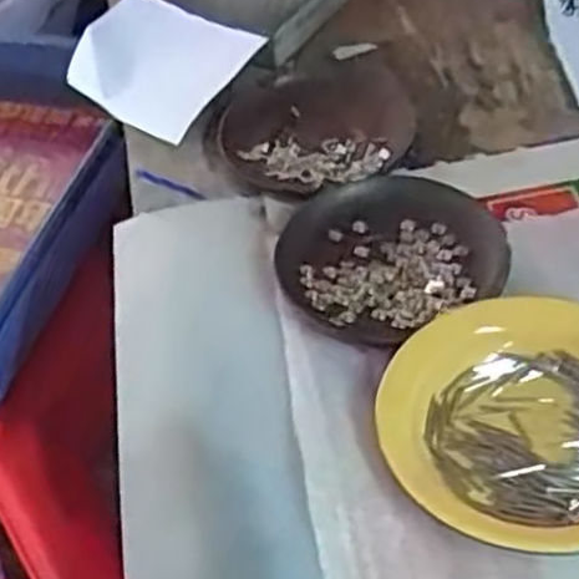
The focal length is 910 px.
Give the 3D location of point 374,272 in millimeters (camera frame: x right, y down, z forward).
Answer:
(44, -7, 483)

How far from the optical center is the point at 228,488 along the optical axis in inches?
15.97

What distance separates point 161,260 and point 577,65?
1.001 ft

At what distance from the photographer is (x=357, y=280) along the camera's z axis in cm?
47.9

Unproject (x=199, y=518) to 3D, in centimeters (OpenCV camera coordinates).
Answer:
(-4.0, 10.2, 39.4)

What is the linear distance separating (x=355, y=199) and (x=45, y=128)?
1.499ft

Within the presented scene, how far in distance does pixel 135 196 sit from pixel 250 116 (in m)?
0.09

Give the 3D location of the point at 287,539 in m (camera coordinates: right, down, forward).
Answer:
(-0.001, 0.108, 0.380)

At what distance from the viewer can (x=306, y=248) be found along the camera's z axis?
499mm

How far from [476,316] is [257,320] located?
0.11 metres

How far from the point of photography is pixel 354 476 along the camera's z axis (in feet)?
1.30

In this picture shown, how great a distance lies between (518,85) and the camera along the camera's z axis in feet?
1.95

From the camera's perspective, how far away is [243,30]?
623mm

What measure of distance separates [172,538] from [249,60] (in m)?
0.35

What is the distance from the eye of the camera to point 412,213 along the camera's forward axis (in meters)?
0.51

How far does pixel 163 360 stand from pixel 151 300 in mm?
40

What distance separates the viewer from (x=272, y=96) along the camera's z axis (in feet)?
1.96

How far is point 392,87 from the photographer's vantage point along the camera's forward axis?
60.1cm
